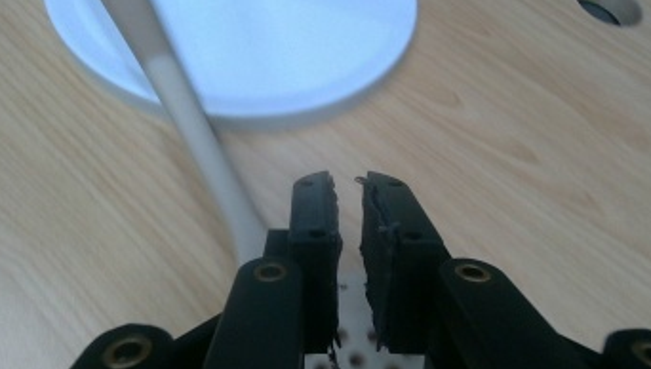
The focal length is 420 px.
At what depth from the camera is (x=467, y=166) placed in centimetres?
21.3

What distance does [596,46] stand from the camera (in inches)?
10.85

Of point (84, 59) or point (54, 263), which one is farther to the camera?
point (84, 59)

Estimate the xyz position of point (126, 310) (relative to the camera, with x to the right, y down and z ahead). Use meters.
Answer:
(-0.076, 0.048, 0.153)

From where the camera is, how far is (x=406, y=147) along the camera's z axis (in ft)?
0.696

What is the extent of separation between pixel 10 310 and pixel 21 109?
0.094 meters

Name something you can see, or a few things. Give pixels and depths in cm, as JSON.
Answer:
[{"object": "table", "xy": [606, 0], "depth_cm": 31.8}]

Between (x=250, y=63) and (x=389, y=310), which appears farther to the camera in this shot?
(x=250, y=63)

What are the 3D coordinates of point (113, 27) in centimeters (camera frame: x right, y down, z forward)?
(-10.8, -8.0, 20.5)

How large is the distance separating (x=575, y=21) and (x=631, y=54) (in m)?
0.040

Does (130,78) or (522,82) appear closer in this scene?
(130,78)

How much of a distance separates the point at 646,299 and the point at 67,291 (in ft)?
0.820

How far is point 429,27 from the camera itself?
0.844 feet

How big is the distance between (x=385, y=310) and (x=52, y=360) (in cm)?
13.0

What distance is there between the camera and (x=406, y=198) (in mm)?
94

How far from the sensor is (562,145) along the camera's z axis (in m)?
0.231

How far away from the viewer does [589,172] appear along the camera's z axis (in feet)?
0.739

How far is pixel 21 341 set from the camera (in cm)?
14.2
